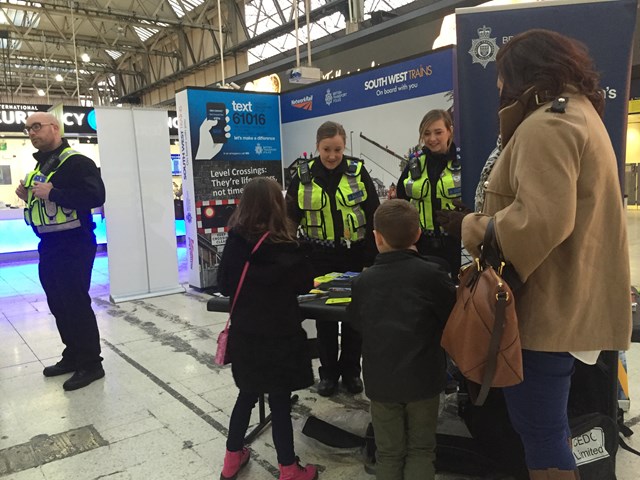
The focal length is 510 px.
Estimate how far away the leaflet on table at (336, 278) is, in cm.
253.9
